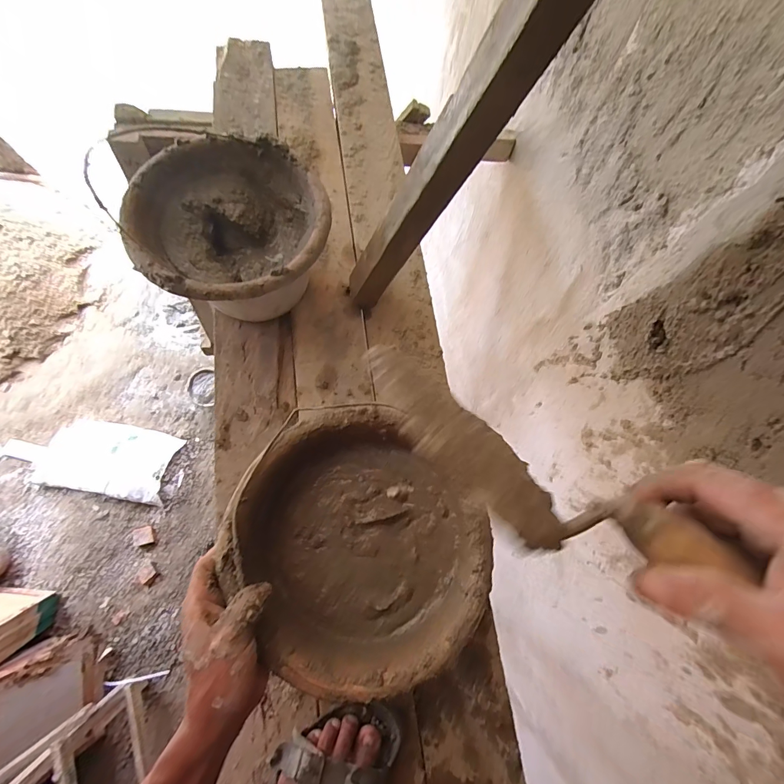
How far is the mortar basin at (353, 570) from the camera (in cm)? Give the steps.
Endpoints: (353, 405), (353, 700)
Actual span: about 29.0 cm
Apparent span = 700 - 405 = 295 px
Focal length: about 370 px
Depth = focal length * actual span / apparent span = 370 * 29.0 / 295 = 36.4 cm
